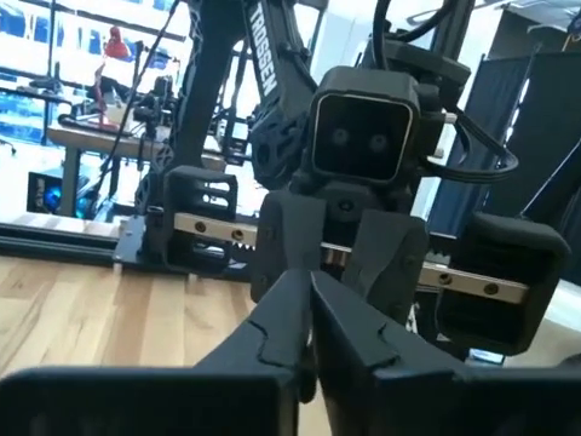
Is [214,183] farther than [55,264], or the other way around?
[55,264]

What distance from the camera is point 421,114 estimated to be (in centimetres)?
19.8

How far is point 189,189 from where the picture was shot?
0.199 metres

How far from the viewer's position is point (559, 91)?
7.338 ft

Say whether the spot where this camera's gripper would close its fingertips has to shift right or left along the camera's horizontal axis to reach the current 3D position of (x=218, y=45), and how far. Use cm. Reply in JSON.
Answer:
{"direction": "left", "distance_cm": 9.3}

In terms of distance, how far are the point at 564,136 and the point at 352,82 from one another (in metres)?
2.510

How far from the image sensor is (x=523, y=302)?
178mm

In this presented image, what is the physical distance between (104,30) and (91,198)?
1.965 meters

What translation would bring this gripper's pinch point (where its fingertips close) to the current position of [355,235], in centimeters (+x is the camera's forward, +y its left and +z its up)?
(6.7, -2.4, 1.2)

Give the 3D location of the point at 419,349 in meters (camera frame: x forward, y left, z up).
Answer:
(0.065, -0.021, -0.022)

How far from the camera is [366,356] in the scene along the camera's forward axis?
0.063 metres

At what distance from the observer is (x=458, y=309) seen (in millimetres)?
190

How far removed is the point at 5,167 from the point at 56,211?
2.131 metres

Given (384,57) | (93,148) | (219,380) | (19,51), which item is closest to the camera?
(219,380)

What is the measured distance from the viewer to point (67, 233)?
23.14 inches

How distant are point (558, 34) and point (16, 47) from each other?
14.872ft

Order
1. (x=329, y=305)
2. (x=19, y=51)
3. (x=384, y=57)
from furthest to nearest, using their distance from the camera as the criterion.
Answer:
(x=19, y=51), (x=384, y=57), (x=329, y=305)

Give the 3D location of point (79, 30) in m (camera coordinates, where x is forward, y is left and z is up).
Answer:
(3.330, 1.846, 1.634)

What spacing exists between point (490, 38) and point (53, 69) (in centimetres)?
371.9

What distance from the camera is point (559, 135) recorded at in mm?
2209

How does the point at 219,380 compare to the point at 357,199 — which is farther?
the point at 357,199

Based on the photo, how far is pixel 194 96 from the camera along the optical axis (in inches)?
19.60

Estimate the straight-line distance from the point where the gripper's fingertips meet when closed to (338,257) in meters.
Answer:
0.064

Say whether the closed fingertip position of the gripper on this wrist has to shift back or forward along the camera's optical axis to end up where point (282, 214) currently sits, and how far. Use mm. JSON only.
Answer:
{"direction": "forward", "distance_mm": 60}

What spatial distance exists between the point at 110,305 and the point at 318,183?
0.374 metres

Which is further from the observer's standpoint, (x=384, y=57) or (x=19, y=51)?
(x=19, y=51)

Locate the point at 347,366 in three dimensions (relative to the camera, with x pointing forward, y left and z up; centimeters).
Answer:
(7.1, -1.0, -2.7)
